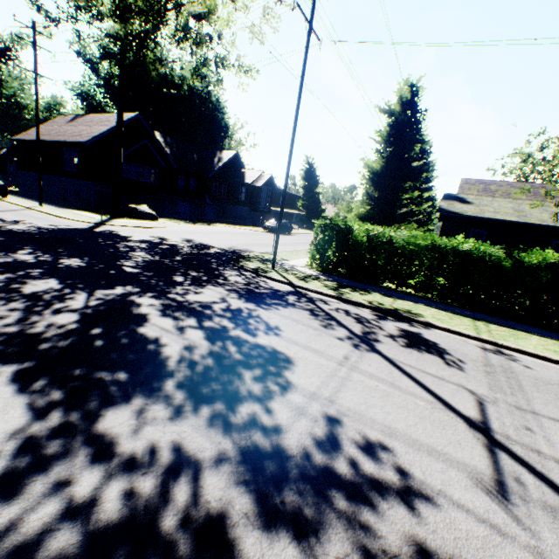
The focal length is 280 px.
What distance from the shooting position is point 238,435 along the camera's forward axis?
10.0ft

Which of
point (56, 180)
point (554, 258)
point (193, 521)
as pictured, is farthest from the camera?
point (56, 180)

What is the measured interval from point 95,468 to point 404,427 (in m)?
3.45

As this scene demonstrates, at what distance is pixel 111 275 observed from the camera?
25.7 feet

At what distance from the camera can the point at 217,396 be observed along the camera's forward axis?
362 centimetres

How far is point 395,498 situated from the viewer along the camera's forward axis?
2.63 meters

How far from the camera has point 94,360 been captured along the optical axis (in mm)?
3961

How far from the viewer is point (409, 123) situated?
1628cm

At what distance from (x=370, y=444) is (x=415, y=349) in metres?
3.52

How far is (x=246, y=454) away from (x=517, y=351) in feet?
24.8

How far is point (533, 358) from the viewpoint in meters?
6.81

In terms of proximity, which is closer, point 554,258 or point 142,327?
point 142,327

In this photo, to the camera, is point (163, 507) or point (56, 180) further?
point (56, 180)

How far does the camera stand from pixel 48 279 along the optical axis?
22.2 feet

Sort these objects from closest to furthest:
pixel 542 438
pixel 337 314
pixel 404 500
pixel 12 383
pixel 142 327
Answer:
pixel 404 500, pixel 12 383, pixel 542 438, pixel 142 327, pixel 337 314

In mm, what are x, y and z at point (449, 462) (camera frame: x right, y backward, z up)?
(1922, -3162, -2070)

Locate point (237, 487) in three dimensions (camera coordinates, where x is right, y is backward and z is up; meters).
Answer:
(-0.38, -2.49, -1.85)

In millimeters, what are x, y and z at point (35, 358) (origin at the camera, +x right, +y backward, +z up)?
(-3318, -3799, -1074)

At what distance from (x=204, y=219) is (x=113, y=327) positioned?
105ft

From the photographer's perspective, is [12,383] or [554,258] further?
[554,258]

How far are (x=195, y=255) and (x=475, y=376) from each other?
1077 centimetres

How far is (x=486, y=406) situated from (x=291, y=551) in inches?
154

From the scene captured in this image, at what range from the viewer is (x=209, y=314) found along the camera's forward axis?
626cm
